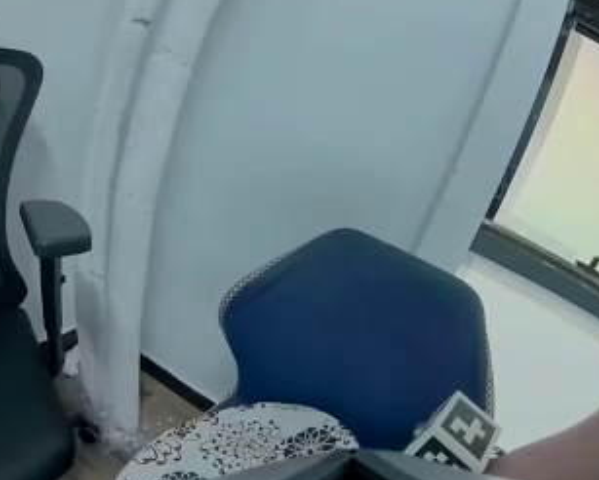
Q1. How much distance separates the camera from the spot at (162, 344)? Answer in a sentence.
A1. As far as I can tell, the spot at (162, 344) is 96.2 cm from the camera.

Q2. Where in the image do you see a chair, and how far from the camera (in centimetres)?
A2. (352, 320), 44.6 cm

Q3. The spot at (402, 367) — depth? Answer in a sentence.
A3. In this image, the depth of the spot at (402, 367) is roughly 40.5 cm.

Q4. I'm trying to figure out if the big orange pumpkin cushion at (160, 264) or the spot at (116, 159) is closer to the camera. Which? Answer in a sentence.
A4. There isn't a big orange pumpkin cushion in this view.

